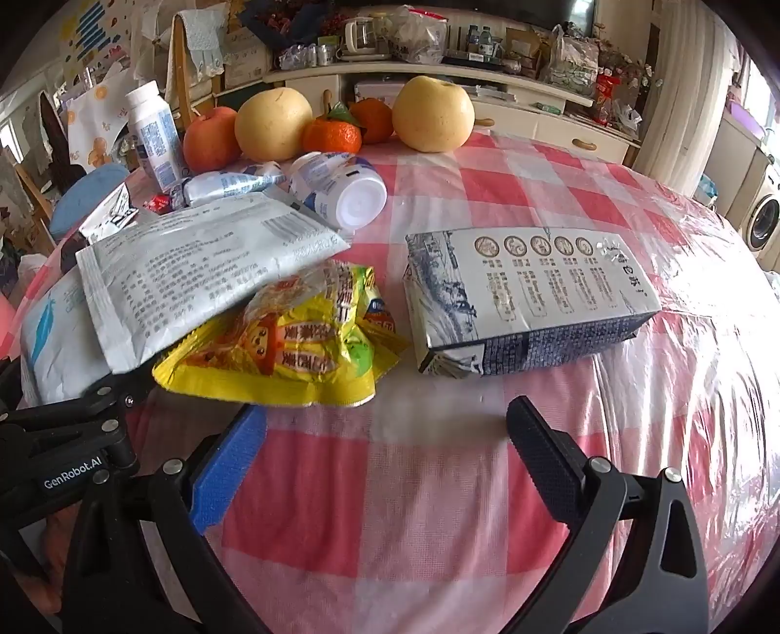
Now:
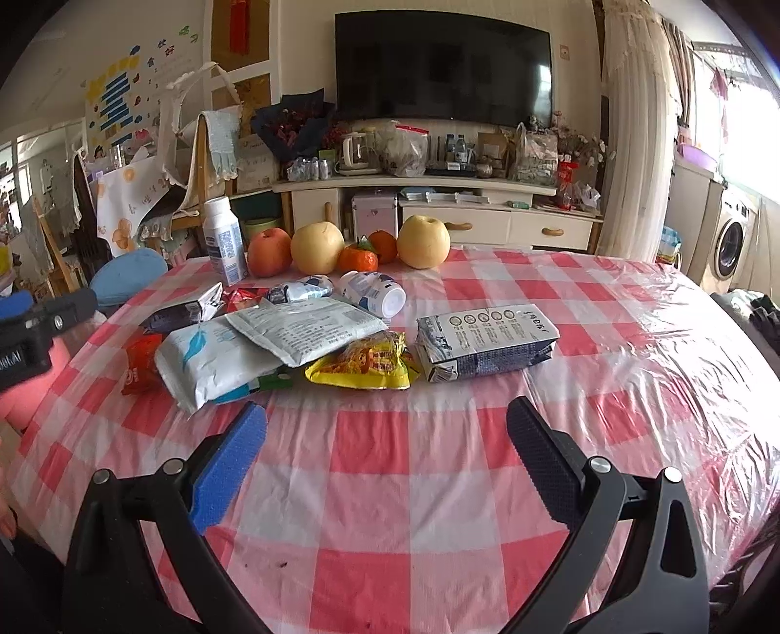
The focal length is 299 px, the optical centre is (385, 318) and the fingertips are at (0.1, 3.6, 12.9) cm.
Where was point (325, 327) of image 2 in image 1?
[213, 259]
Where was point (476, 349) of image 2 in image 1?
[528, 320]
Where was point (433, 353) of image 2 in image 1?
[434, 323]
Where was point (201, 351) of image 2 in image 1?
[47, 342]
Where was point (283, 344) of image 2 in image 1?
[126, 310]
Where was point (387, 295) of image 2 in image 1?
[348, 190]
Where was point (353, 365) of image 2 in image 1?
[242, 356]
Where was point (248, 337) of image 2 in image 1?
[86, 298]
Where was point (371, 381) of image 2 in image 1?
[284, 390]
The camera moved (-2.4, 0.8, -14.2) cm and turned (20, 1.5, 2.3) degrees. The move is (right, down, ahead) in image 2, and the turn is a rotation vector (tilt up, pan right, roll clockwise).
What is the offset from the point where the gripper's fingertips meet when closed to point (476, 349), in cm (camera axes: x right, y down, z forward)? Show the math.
In image 1: (528, 320)
Lens distortion: small
With the camera's turn undone = (528, 320) rotated by (-20, -1.5, -2.3) degrees = (529, 422)
Parallax in y = 422 − 349 = 73 px
Pixels from centre = 422 − 318 = 104 px
Depth = (focal length × move down − pixels from centre × move ahead) / parallax = (299 × 0.8 − 104 × (-14.2)) / 73 = (239.2 − (-1476.8)) / 73 = 1716 / 73 = 23.5 cm
Right of the camera ≈ 7.4 cm
Down from the camera ≈ 2.6 cm
From the fingertips = (right, down, depth) − fingertips = (7.4, 2.6, 23.5) − (0.1, 3.6, 12.9) = (7.3, -1.0, 10.6) cm
Is that point where the fingertips would close? no
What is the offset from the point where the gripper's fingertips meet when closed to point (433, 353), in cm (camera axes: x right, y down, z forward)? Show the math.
In image 1: (434, 323)
Lens distortion: small
With the camera's turn undone = (434, 323) rotated by (-20, -1.5, -2.3) degrees = (431, 430)
Parallax in y = 430 − 353 = 77 px
Pixels from centre = 430 − 318 = 112 px
Depth = (focal length × move down − pixels from centre × move ahead) / parallax = (299 × 0.8 − 112 × (-14.2)) / 77 = (239.2 − (-1590.4)) / 77 = 1829.6 / 77 = 23.8 cm
Right of the camera = (x − centre x) × depth / focal length = (433 − 385) × 23.8 / 299 = 3.8 cm
Down from the camera = (y − centre y) × depth / focal length = (353 − 318) × 23.8 / 299 = 2.8 cm
From the fingertips = (right, down, depth) − fingertips = (3.8, 2.8, 23.8) − (0.1, 3.6, 12.9) = (3.7, -0.8, 10.9) cm
Is that point where the fingertips would close? no
